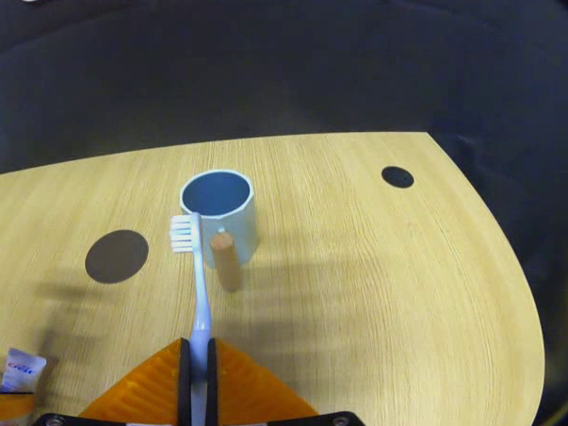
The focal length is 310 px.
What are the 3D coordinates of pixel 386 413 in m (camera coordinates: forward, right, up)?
(0.201, 0.109, -0.192)

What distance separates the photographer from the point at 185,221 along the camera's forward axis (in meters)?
0.143

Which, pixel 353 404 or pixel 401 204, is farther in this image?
pixel 401 204

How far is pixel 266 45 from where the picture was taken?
1.203 feet

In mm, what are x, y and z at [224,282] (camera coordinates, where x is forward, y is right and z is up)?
(285, -56, -77)

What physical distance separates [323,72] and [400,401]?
18.61 inches

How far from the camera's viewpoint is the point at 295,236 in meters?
0.364

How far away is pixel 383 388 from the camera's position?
0.220 m

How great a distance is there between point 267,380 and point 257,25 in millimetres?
426

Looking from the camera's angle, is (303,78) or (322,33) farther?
(303,78)

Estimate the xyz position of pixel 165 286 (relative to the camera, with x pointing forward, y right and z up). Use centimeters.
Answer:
(29.8, -12.4, -9.2)

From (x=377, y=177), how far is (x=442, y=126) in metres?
0.225

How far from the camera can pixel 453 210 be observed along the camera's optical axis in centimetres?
39.5

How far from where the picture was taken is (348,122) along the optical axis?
1.682ft

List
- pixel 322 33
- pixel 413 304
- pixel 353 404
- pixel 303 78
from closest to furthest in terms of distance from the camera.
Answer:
pixel 353 404, pixel 413 304, pixel 322 33, pixel 303 78

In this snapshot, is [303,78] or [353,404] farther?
[303,78]

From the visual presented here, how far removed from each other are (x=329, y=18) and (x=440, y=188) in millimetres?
317

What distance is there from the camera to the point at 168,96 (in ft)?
1.386

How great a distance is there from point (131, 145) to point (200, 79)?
0.701 ft

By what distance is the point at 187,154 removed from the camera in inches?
19.78

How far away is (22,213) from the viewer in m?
0.394

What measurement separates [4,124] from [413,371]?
2.574 ft

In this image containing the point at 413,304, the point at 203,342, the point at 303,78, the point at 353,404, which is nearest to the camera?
the point at 203,342
